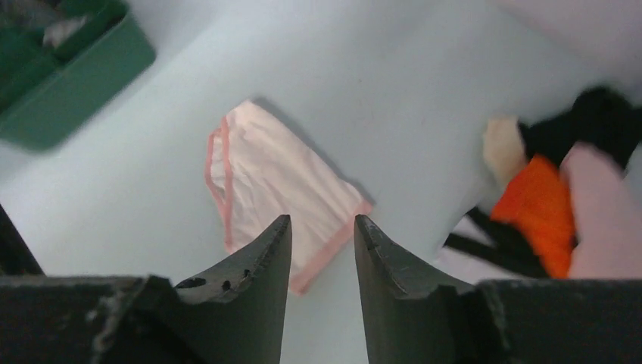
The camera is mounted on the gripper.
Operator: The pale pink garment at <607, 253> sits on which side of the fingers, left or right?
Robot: Right.
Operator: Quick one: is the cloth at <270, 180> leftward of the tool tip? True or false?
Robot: True.
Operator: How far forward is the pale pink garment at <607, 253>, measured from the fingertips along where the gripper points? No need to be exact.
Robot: Roughly 0.06 metres.
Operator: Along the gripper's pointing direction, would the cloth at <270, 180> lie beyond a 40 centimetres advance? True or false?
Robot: False.
